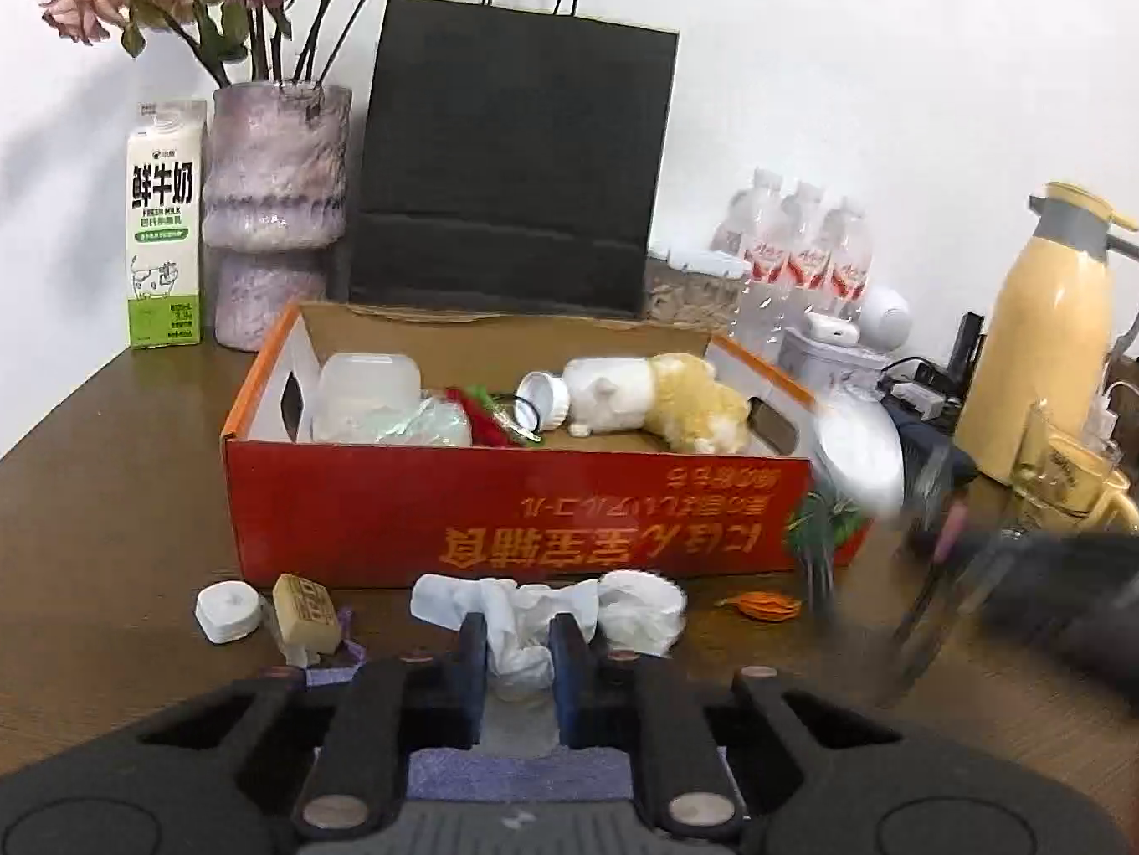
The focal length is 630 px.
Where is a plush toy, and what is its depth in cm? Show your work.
Location: (700, 415)
Edges: (654, 400), (748, 409)
Apparent span = √((748 − 654)² + (409 − 400)²) = 94 px
True span ≈ 6.4 cm
Distance = focal length × true span ÷ apparent span = 630 × 6.4 ÷ 94 = 42.9 cm
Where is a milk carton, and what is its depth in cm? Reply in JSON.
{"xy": [161, 264], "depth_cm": 47.2}
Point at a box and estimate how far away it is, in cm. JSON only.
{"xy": [333, 513], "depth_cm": 23.6}
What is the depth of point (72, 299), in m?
0.552
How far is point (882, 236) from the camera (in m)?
0.641
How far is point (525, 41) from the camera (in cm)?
42.4
